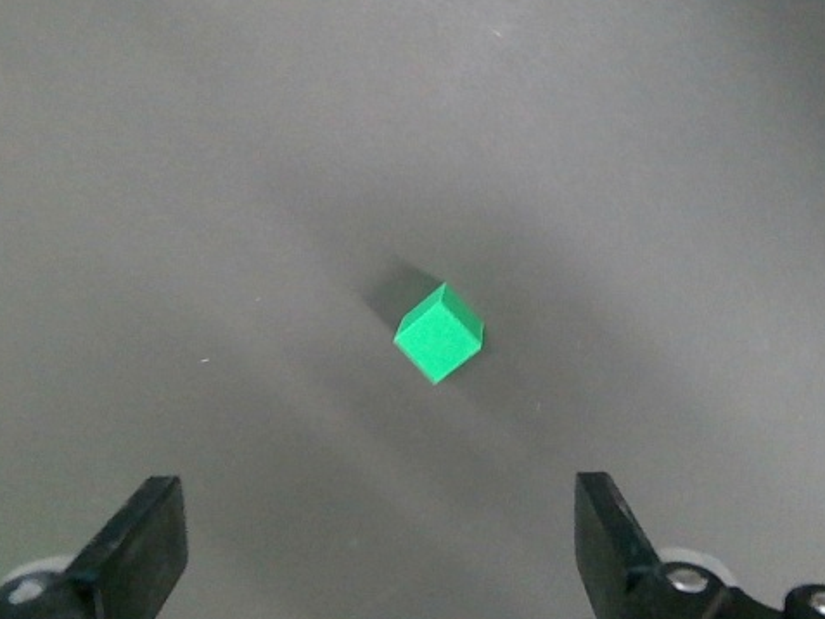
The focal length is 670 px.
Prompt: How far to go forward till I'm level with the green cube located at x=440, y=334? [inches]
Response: 8 inches

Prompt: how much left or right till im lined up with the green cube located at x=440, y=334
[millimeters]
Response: 19 millimeters to the right

